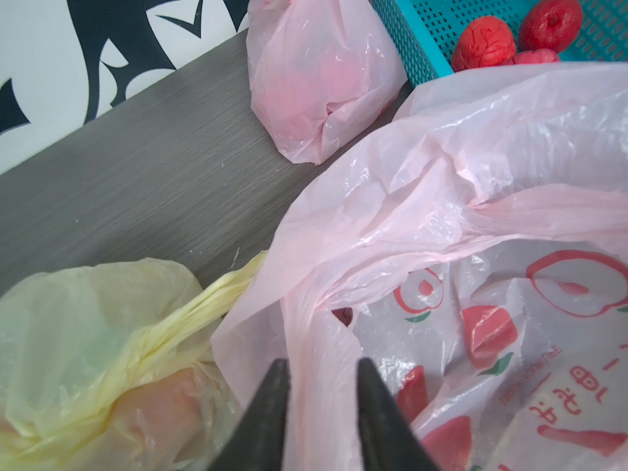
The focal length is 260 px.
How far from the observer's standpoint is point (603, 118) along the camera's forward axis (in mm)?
132

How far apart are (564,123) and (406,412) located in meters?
0.219

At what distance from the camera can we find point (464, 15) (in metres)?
0.385

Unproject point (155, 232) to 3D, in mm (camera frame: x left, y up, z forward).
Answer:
(193, 3, 320)

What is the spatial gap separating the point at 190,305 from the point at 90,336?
5.9 cm

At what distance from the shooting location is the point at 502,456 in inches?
7.51

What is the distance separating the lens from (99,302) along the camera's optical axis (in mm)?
180

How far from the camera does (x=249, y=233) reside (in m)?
0.304

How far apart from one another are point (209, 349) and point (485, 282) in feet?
0.811

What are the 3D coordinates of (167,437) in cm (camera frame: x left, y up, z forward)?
(10.2, -13.2, 18.8)

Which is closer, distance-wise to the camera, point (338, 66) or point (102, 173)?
point (338, 66)

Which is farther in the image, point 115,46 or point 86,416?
point 115,46

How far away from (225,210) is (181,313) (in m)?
0.158

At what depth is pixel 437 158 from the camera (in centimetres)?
13.9

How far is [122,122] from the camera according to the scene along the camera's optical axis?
39.6 centimetres

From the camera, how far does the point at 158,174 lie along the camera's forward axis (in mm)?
352

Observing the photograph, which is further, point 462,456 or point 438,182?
point 462,456

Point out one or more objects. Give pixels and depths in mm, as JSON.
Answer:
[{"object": "pink bag", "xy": [464, 163], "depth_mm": 142}]
